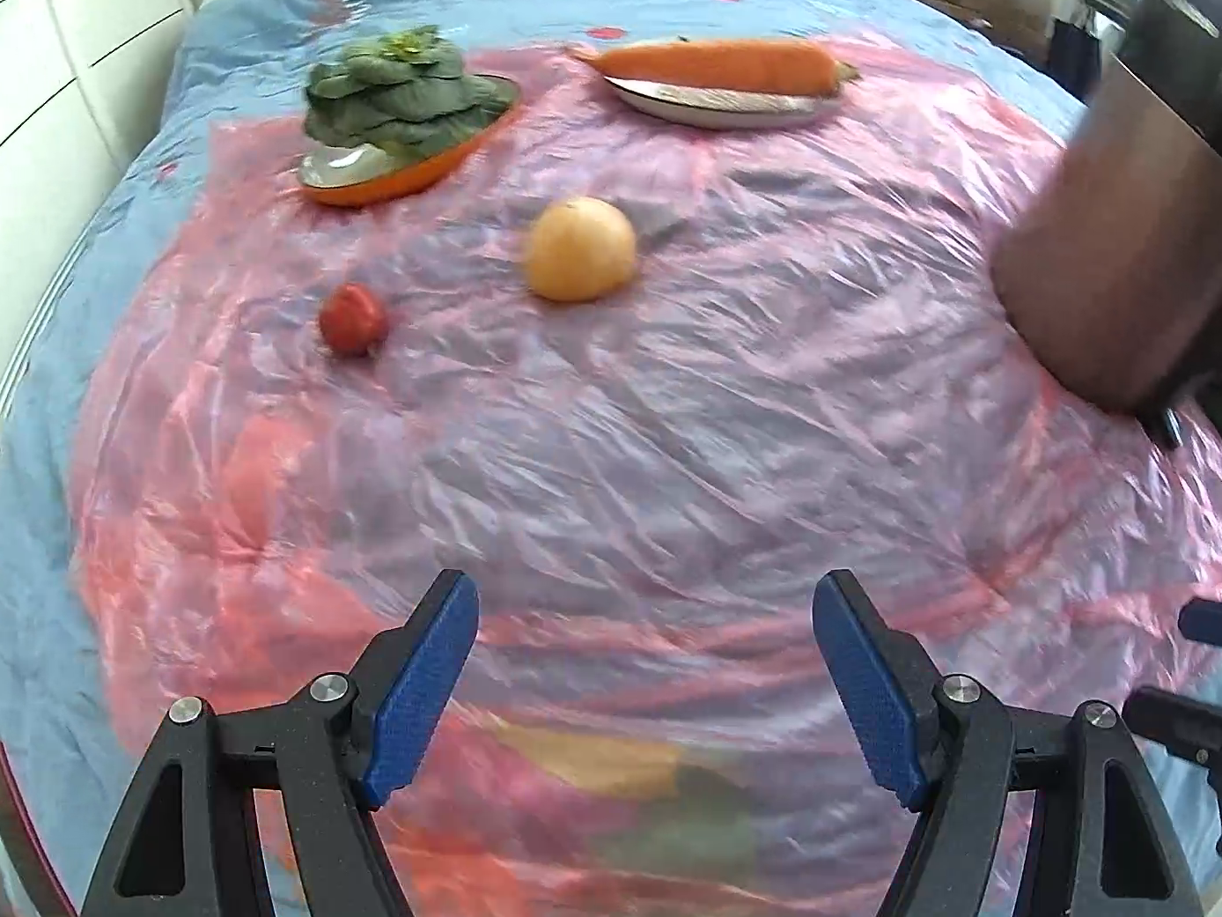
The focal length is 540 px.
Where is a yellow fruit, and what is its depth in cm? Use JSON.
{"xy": [581, 251], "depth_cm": 22.5}
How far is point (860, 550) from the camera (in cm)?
17.6
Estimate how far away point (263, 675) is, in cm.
14.2
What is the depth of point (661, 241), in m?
0.254
